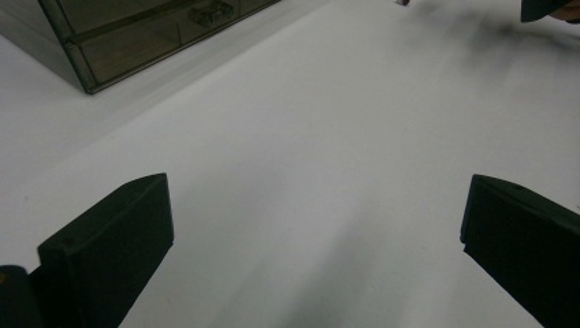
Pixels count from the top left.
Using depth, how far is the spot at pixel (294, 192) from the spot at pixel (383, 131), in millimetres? 86 mm
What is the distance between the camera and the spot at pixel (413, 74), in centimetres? 26.3 cm
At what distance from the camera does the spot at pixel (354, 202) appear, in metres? 0.172 m
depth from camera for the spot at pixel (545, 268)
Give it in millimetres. 65 mm
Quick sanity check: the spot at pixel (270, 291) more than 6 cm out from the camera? yes
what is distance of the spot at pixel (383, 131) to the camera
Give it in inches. 8.3 in
